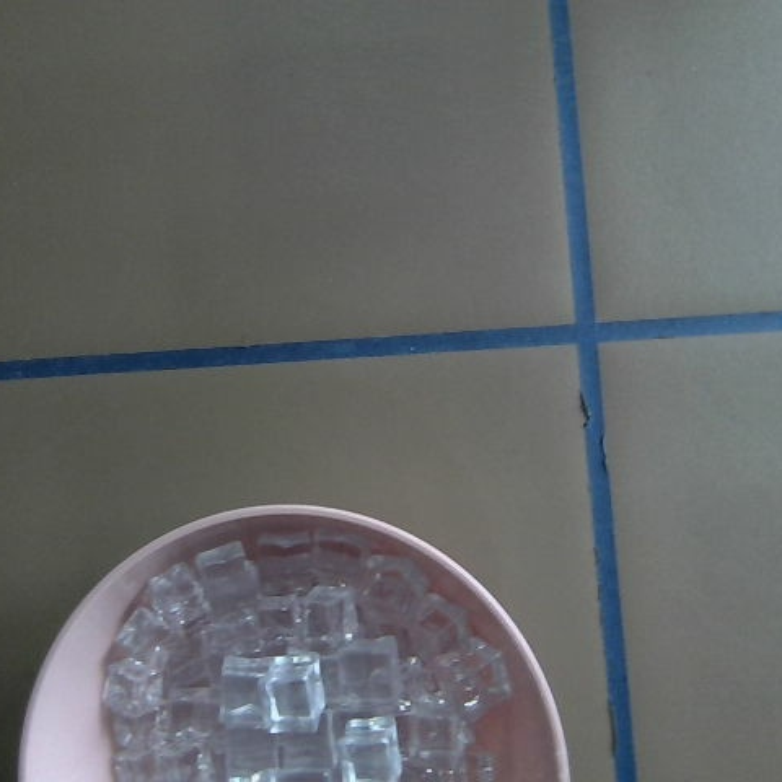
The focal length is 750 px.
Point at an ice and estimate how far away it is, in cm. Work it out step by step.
Pixel: (369, 748)
Endpoints: (339, 749), (398, 749)
Apparent span = 398 − 339 = 59 px
Real span ≈ 2.4 cm
Distance = focal length × real span / apparent span = 750 × 2.4 / 59 = 30.5 cm
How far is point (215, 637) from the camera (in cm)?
32.6
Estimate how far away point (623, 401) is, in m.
0.38
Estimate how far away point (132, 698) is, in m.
0.33
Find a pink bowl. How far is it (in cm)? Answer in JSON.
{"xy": [64, 748], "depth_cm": 30.5}
